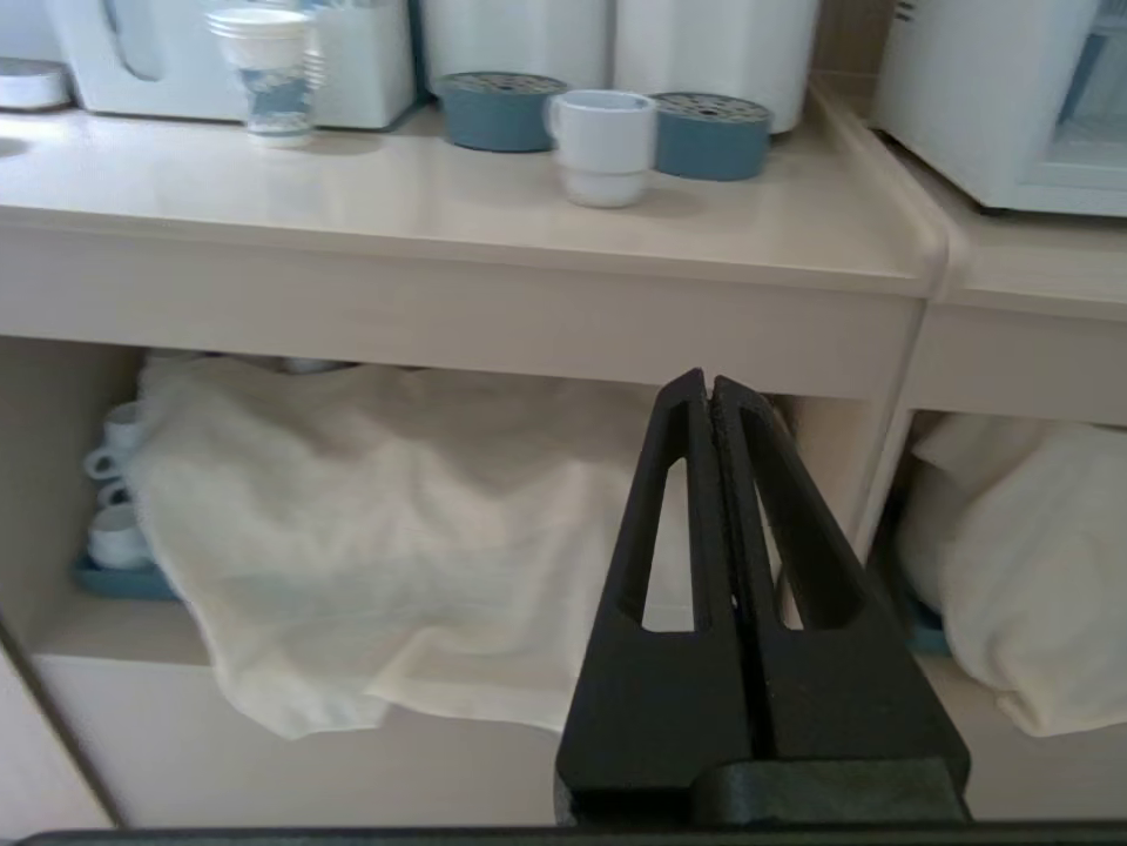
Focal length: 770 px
Prompt: How wide does the cup at 602,142 measure?
Response: approximately 7.5 cm

Prompt: Tell me which of the white cloth at 383,516 and the counter at 360,225 is more distant from the lens.
Response: the white cloth

